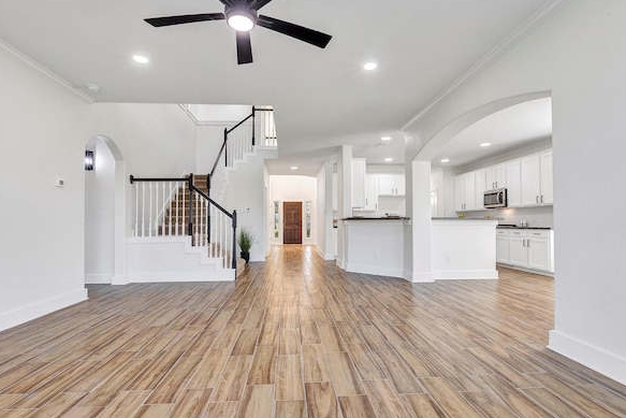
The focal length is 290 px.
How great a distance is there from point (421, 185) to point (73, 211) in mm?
4908

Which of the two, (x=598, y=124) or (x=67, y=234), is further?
(x=67, y=234)

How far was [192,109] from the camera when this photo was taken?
796cm

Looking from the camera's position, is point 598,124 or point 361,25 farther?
point 361,25

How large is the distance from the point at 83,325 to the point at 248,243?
452 cm

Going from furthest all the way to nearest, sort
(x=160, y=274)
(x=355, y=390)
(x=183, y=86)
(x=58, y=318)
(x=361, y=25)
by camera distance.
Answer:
1. (x=160, y=274)
2. (x=183, y=86)
3. (x=58, y=318)
4. (x=361, y=25)
5. (x=355, y=390)

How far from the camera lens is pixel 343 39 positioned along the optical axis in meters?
2.58

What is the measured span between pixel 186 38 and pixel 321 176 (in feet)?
21.3

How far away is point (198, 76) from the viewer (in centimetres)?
323

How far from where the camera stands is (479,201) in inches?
294

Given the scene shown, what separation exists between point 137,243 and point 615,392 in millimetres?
5417

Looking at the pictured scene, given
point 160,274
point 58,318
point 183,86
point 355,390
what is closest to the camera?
point 355,390

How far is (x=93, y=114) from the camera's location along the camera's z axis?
3.81 metres

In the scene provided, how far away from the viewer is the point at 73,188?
343 centimetres

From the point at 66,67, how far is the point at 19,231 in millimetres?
1734

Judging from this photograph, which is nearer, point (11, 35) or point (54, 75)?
point (11, 35)

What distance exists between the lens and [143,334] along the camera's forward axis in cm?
246

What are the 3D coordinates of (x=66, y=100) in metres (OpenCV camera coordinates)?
(-2.92, -1.28, 3.33)

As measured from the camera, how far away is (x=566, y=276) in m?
2.17

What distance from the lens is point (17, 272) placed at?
2678mm

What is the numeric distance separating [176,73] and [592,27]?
11.7 ft

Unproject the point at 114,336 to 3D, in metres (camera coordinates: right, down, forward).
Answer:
(-1.71, 1.10, 2.41)

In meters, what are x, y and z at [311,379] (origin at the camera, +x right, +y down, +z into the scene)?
(-0.01, 1.06, 1.78)
